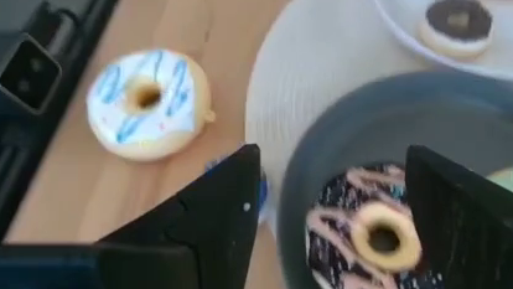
The arm nudges the dark mini donut located at <459, 20> directly toward the chocolate donut located at <377, 243>. In which image direction does the dark mini donut located at <459, 20> move, left or right?
Left
Suppose the image is rotated so its left edge becomes the top edge. Would the chocolate donut located at <377, 243> be above or below the dark mini donut located at <459, 20>?
Above
